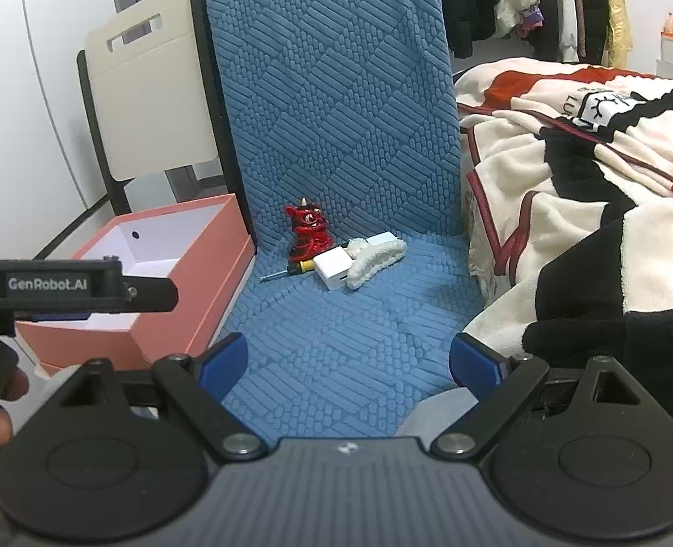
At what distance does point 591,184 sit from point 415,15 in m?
0.311

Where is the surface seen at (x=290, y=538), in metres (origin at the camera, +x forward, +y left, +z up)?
(0.038, 0.006, -0.035)

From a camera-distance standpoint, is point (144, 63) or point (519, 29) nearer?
point (144, 63)

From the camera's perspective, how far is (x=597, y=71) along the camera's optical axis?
493 millimetres

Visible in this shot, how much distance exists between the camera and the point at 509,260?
0.912ft

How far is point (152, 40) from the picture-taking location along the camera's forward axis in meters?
0.436

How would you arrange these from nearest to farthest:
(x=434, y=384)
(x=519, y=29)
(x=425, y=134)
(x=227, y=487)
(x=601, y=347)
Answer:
(x=227, y=487) < (x=601, y=347) < (x=434, y=384) < (x=425, y=134) < (x=519, y=29)

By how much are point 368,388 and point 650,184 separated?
342 mm

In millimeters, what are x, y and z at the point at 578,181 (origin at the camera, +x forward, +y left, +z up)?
(261, -213, 78)

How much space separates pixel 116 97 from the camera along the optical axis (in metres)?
0.504

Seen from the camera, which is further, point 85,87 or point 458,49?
point 458,49

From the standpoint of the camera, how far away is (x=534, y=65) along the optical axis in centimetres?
54.9

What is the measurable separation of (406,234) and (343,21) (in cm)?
32.7

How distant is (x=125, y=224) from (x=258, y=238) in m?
0.283

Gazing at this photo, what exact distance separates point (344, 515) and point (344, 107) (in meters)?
0.492

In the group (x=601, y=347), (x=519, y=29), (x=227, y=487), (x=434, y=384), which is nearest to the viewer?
(x=227, y=487)

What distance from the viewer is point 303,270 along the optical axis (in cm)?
54.2

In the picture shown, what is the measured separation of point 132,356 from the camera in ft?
1.073

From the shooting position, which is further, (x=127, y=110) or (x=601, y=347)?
(x=127, y=110)

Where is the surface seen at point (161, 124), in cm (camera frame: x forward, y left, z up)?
(52.4, 29.7, 24.5)

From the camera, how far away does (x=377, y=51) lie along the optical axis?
0.411 meters

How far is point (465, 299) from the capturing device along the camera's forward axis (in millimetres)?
449

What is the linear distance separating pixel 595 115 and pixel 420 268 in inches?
12.79
